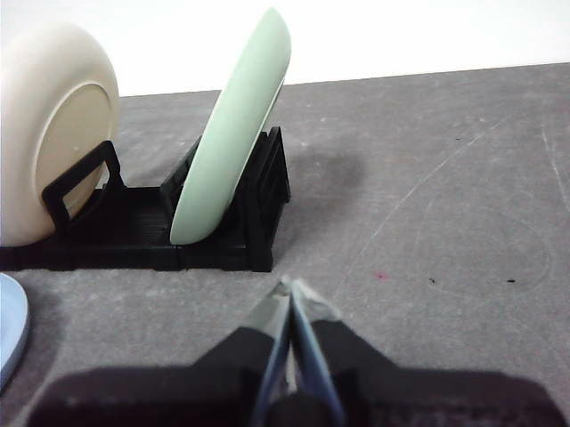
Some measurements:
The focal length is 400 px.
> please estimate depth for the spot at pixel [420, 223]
35 centimeters
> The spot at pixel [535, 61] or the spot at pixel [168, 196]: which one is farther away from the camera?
The spot at pixel [535, 61]
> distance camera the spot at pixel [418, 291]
28 centimeters
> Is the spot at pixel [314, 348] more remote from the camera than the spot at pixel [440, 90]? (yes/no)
No
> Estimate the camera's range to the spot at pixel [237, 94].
23 centimeters
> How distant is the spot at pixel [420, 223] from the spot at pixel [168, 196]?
21 centimeters
